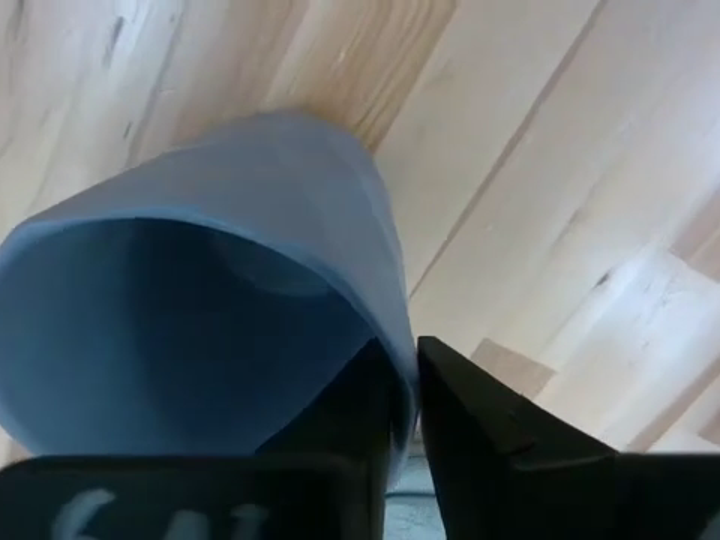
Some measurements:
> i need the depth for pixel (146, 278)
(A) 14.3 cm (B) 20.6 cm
(A)
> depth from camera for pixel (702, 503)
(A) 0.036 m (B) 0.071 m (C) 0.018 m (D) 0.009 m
(A)
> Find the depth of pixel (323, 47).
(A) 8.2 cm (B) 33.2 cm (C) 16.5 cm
(C)
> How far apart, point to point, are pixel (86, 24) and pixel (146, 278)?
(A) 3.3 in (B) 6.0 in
(A)
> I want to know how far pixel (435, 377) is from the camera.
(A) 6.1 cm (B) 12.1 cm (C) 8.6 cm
(C)
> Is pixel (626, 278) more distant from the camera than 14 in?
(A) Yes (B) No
(B)
